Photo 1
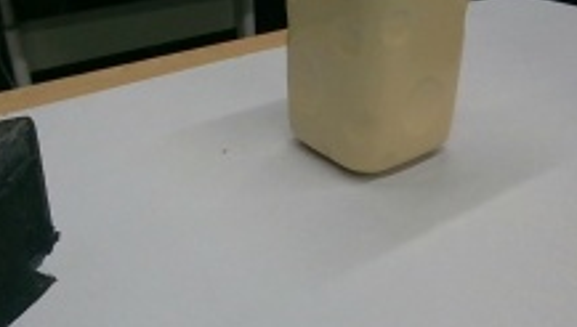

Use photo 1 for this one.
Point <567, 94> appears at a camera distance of 17.3 in.
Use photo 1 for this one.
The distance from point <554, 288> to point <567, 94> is 9.3 in.
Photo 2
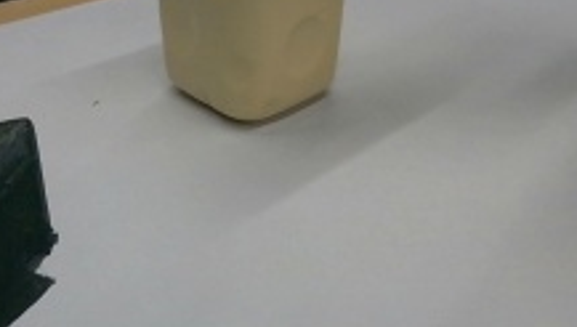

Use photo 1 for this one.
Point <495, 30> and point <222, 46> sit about 11.1 in from each other.
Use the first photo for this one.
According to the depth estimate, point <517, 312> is 9.5 in from the camera.
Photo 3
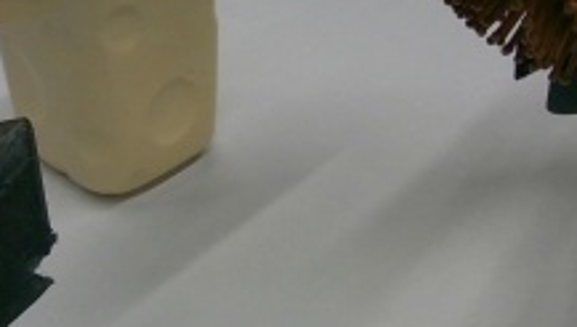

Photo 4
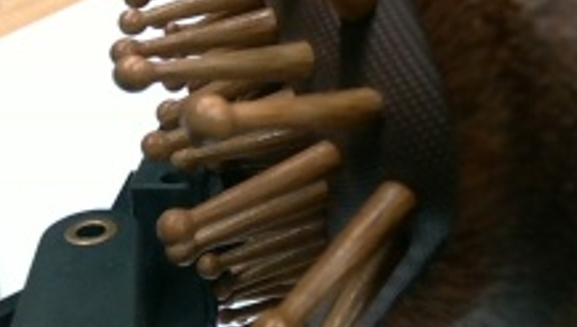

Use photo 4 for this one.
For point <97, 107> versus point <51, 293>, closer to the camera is point <51, 293>.
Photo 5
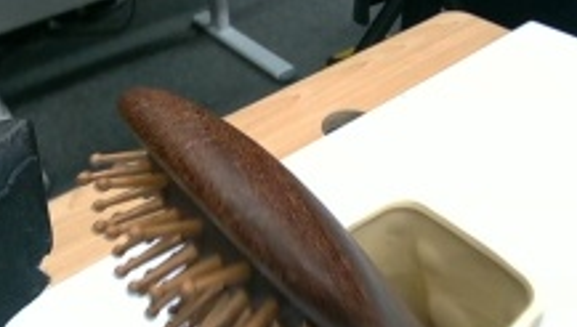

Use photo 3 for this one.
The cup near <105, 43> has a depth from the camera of 9.0 in.
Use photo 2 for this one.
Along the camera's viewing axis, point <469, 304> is 8.7 in out.
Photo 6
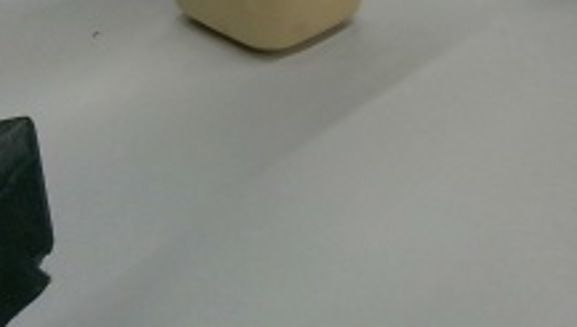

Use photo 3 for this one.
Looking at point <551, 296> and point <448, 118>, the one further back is point <448, 118>.
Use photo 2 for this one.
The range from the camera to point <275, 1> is 10.9 in.
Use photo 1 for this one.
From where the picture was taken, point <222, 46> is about 23.8 in away.
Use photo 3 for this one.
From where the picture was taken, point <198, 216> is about 11.0 in away.
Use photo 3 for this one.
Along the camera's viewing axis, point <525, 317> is 9.7 in out.
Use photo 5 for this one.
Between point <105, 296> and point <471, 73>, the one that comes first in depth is point <105, 296>.
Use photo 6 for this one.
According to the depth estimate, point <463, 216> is 8.1 in from the camera.
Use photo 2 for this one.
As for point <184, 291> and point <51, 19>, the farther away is point <51, 19>.
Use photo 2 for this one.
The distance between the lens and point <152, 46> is 15.8 in.
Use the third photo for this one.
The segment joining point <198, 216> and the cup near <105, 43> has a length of 3.7 in.
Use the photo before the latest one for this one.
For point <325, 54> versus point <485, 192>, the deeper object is point <325, 54>.
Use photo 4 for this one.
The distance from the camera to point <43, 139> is 15.8 in.
